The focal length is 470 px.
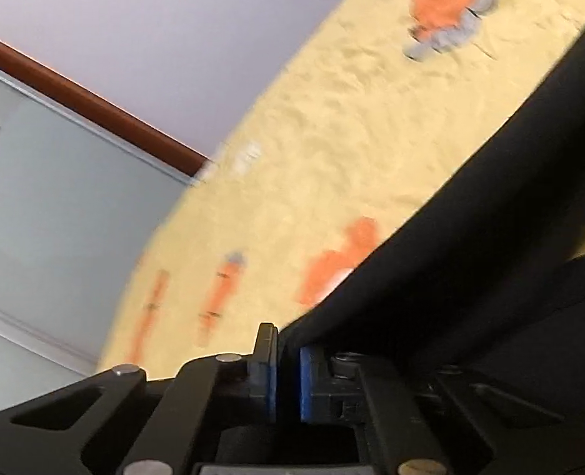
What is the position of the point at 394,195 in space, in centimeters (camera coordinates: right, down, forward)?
(6.2, -2.5, 27.9)

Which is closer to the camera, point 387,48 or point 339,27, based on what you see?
point 387,48

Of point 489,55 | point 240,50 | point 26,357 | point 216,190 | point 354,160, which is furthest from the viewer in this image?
point 240,50

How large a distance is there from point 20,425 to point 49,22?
161.5 centimetres

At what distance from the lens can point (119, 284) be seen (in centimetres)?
122.5

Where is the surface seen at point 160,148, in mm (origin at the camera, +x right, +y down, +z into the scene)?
(-462, -310, 1576)

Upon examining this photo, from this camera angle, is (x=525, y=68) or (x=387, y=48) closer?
(x=525, y=68)

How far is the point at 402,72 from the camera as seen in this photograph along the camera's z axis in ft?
1.14

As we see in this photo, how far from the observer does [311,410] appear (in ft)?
0.30

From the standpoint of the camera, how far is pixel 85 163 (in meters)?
1.39

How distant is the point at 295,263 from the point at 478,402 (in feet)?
0.91

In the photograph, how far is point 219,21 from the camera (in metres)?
1.28

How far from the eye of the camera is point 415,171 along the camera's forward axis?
27.1cm

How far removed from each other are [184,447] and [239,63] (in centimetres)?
144.3

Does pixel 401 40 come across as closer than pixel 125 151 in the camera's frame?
Yes

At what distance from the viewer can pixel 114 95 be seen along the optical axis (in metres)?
1.48

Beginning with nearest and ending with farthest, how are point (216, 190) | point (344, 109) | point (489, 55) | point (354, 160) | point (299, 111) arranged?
point (489, 55) < point (354, 160) < point (344, 109) < point (299, 111) < point (216, 190)

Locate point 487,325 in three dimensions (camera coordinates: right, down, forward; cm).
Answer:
(7.1, 3.2, 16.0)

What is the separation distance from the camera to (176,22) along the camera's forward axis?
128.5 cm

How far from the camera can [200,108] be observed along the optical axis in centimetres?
150.7

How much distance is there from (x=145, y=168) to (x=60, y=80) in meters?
0.45

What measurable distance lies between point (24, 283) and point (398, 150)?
1067 millimetres

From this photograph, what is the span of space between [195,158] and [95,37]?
556mm
